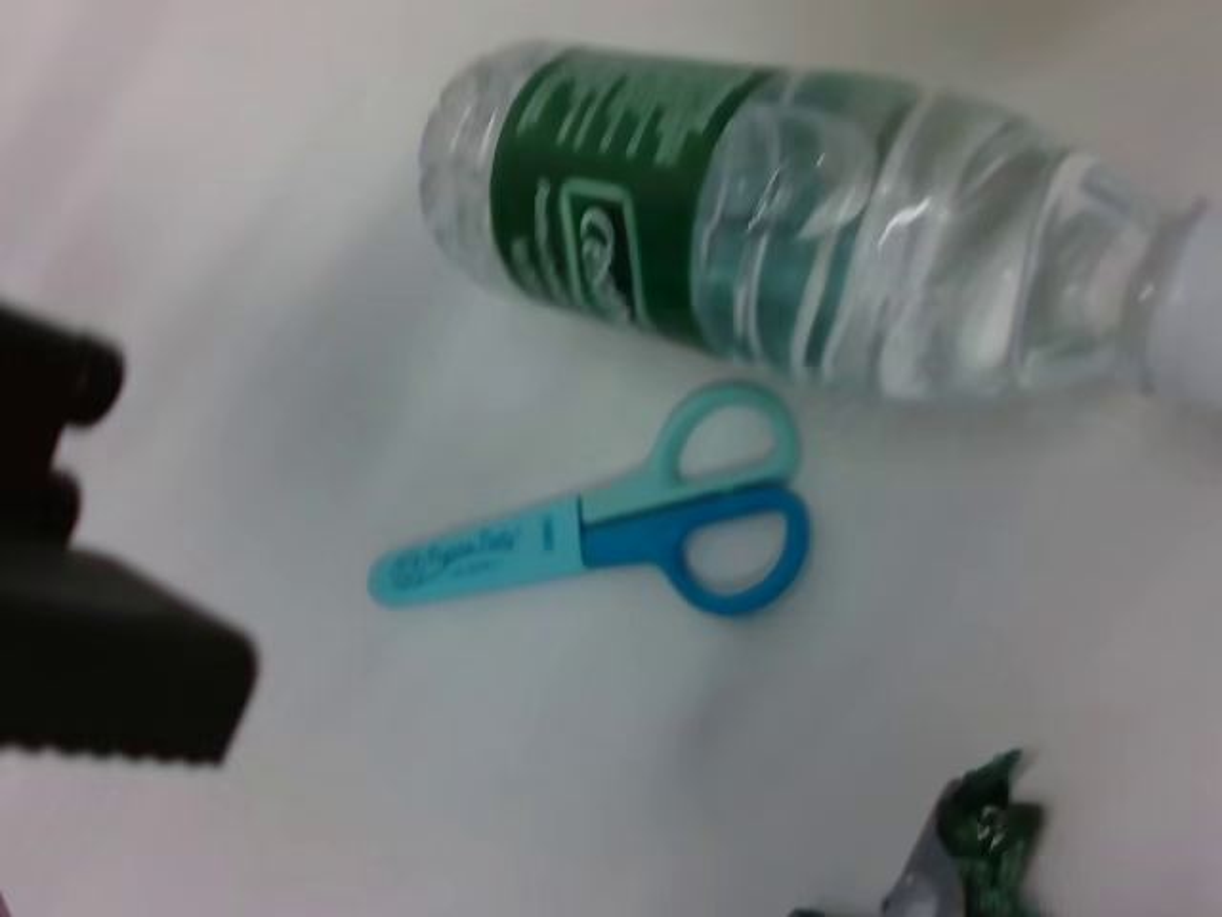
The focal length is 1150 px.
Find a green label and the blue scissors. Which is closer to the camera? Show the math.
Green label: at (608, 191), depth ≈ 22.4 cm
Blue scissors: at (611, 535), depth ≈ 26.4 cm
Comparison: 22.4 < 26.4
Closer: green label
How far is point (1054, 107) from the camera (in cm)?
24.2
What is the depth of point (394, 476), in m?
0.313
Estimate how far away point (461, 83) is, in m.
0.256
